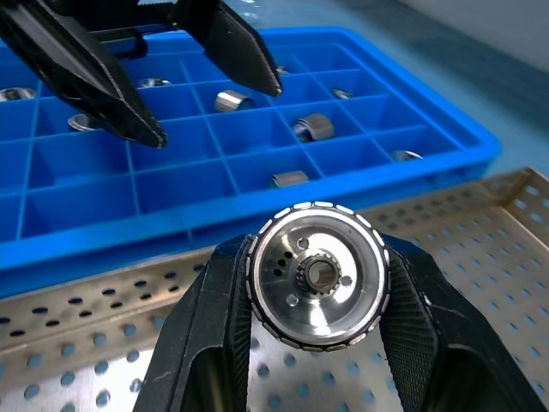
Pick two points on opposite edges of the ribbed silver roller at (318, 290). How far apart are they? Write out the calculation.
Physical size ≈ 3.6 cm
Edges: (318, 202), (318, 350)
Size in the image = 350 - 202 = 148 px
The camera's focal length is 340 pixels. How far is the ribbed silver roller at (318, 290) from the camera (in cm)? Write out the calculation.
Distance = focal length · physical size / size in the image = 340 · 3.6 / 148 = 8.3 cm
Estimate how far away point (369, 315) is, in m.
0.08
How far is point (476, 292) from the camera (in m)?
0.21
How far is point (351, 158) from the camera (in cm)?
24.9
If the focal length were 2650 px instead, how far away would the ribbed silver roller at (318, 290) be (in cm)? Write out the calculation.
Distance = focal length · physical size / size in the image = 2650 · 3.6 / 148 = 64.5 cm
